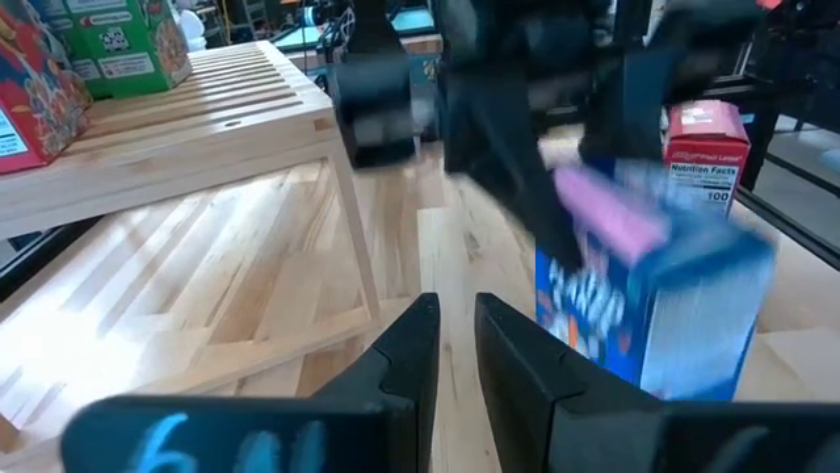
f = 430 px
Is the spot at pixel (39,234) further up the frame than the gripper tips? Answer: Yes.
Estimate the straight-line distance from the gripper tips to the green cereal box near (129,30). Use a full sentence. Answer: From the end effector fingertips to the green cereal box near (129,30) it is 0.338 m.
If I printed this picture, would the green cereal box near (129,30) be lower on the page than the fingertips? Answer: No.
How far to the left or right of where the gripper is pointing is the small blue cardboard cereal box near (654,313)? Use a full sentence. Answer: The off-center distance of the small blue cardboard cereal box near (654,313) from the gripper centerline is 0.050 m to the right.
